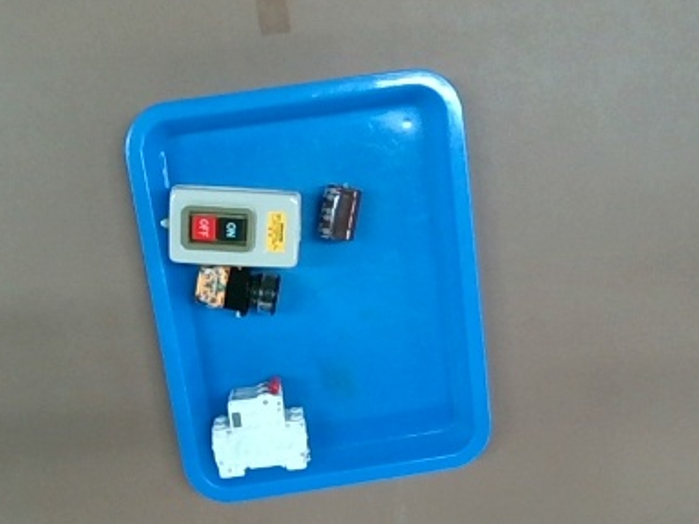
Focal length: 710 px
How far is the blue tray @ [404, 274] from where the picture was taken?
23.8 in
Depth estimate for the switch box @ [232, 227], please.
21.0 in
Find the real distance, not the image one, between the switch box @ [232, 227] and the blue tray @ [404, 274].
6.2 in
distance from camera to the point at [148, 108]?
21.2 in
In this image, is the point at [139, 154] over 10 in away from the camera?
Yes
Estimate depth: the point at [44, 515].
23.7 in
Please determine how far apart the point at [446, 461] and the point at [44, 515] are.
14.1 in
